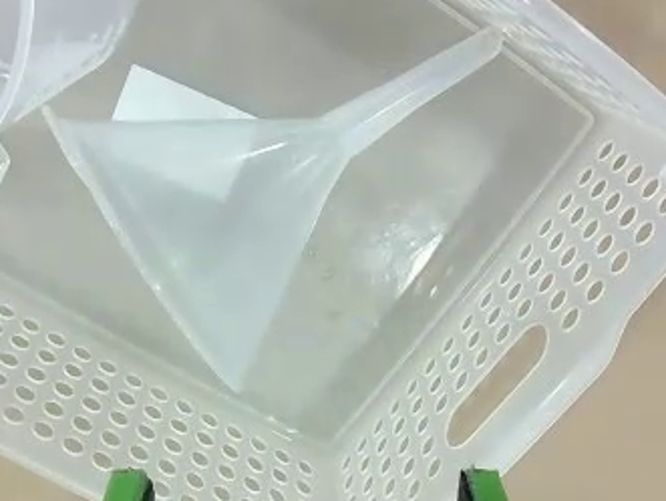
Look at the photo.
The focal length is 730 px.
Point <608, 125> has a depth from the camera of 26cm.
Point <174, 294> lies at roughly 29cm from the camera.
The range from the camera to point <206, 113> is 26cm.
